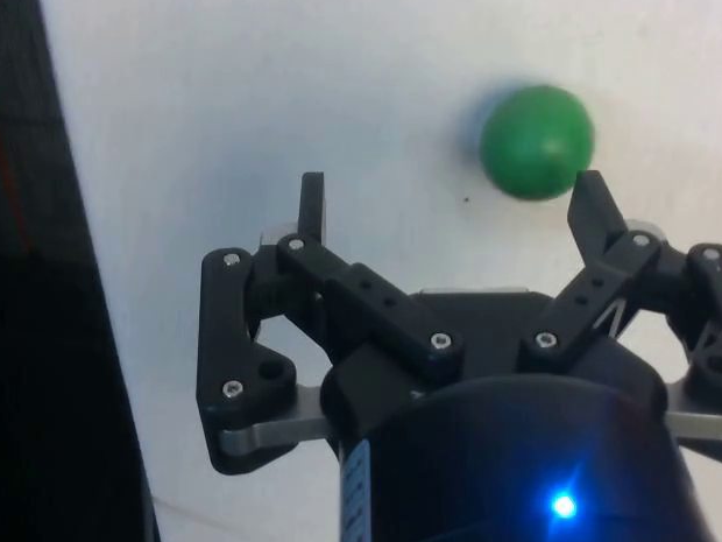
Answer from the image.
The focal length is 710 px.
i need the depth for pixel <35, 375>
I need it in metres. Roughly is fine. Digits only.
1.35
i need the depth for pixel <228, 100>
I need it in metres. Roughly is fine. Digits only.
0.31
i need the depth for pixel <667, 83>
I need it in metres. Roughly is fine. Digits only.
0.28
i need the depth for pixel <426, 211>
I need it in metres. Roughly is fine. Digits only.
0.33
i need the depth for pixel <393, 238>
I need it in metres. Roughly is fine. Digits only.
0.35
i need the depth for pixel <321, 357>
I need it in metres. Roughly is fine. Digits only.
0.41
